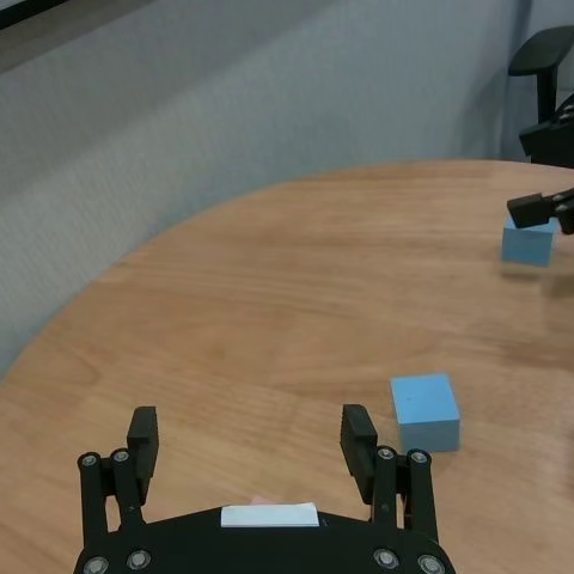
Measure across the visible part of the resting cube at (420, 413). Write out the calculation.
Physical size ~ 2.9 cm
Endpoints: (397, 416), (457, 410)
Apparent size = sqrt((457 - 397)**2 + (416 - 410)**2) = 60 px
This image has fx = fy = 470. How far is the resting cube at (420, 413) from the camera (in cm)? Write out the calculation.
Depth = focal length * physical size / apparent size = 470 * 2.9 / 60 = 22.7 cm
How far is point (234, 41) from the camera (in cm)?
54.8
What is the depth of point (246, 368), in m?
0.345
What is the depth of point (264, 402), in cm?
31.6
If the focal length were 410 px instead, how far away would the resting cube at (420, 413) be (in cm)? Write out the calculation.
Depth = focal length * physical size / apparent size = 410 * 2.9 / 60 = 19.8 cm
